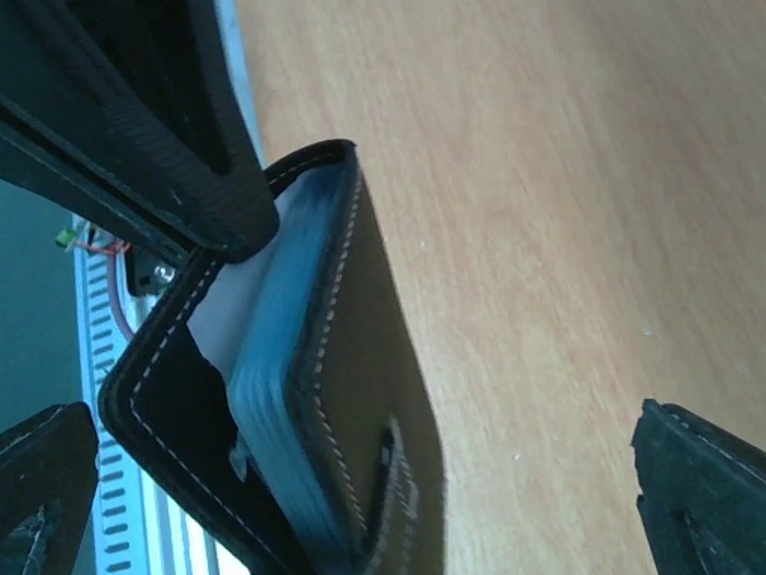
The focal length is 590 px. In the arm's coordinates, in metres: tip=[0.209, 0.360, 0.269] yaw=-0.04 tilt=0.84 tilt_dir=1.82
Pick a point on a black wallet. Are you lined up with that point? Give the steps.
Black wallet: at (355, 407)
Spot straight below the gripper: (363, 435)
Offset right in the image ≈ 0.000 m
Offset up in the image ≈ 0.005 m
Image right, in the arm's axes = (cos(yaw), sin(yaw)) = (cos(-0.04), sin(-0.04)) = (0.999, -0.040)
Image up, in the arm's axes = (-sin(yaw), cos(yaw)) = (0.040, 0.999)
Move = offset right · image right + offset up · image up = 0.000 · (0.999, -0.040) + 0.005 · (0.040, 0.999) = (0.000, 0.005) m
New position = tip + move = (0.209, 0.360) + (0.000, 0.005) = (0.209, 0.365) m
Distance to move = √(0.000² + 0.005²) = 0.005 m
Lined up (within 0.02 m)? 0.005 < 0.02, so yes
